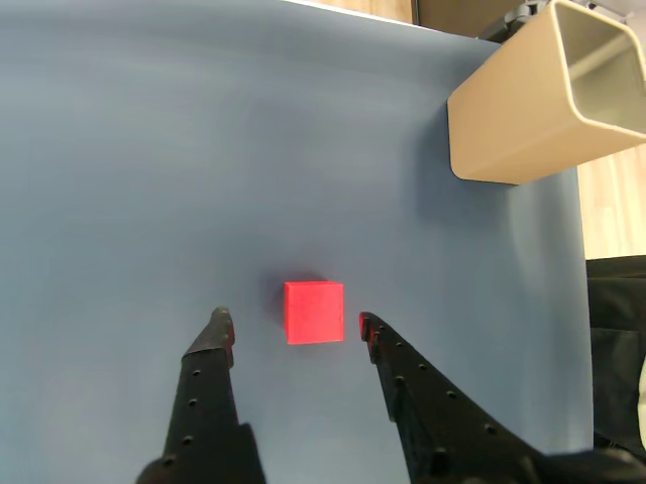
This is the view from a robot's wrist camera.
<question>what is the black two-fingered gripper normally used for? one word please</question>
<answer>grasping</answer>
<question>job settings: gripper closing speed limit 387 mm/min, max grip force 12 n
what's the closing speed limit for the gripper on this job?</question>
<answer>the closing speed limit is 387 mm/min.</answer>
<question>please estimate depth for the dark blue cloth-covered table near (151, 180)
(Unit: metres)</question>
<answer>roughly 0.175 m</answer>
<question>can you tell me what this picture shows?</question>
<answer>a black two-fingered gripper is reaching around a small red cube on a blue-grey surface, with a hollow beige container at the upper right.</answer>
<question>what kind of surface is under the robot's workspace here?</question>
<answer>it's a smooth, plain blue-grey surface.</answer>
